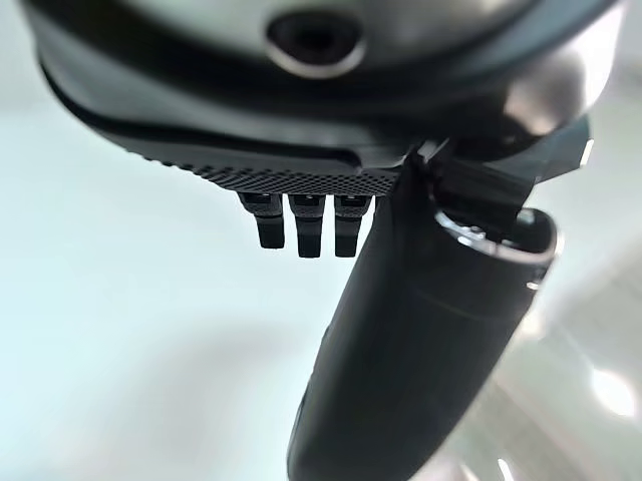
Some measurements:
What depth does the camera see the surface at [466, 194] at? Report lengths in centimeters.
Maybe 6.8 centimeters.
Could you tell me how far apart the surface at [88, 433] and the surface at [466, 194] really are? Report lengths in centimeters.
Roughly 36.6 centimeters.
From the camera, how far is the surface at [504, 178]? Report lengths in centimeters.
Looks like 6.7 centimeters.
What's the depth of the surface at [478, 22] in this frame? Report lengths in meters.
Around 0.049 meters.
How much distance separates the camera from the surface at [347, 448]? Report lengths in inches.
3.7 inches, roughly.
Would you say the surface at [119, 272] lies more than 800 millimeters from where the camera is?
no
